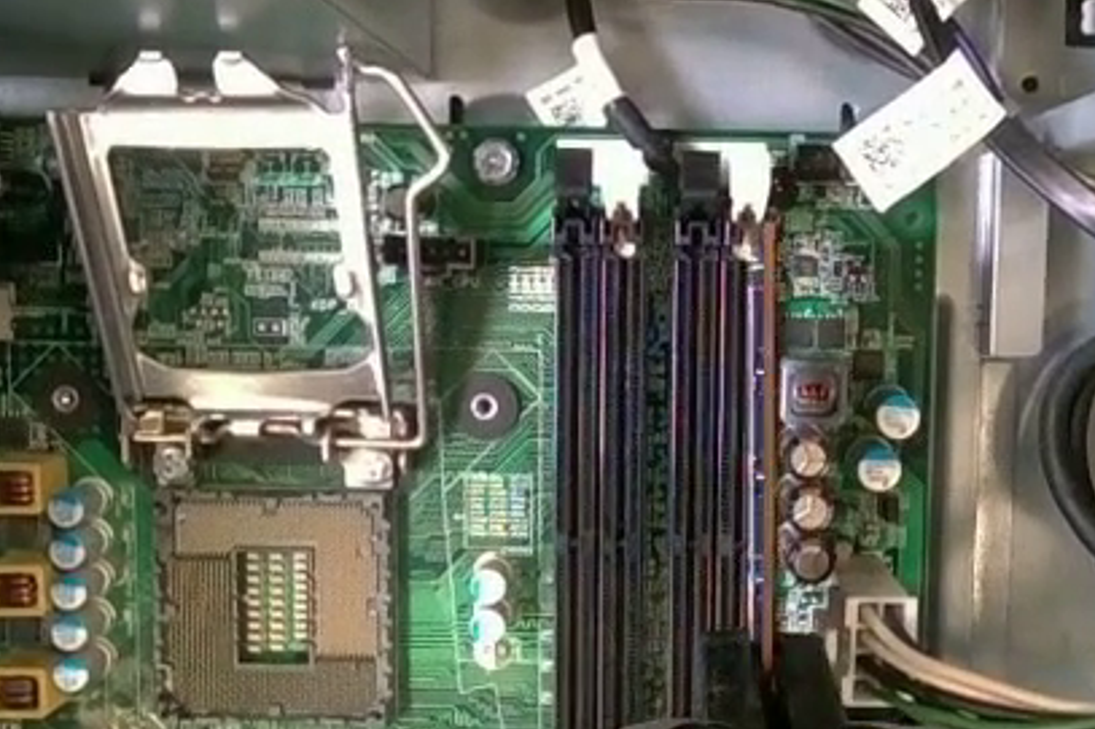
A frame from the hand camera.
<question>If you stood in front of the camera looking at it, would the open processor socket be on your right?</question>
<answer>yes</answer>
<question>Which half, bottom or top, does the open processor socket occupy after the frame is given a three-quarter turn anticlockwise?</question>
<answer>top</answer>
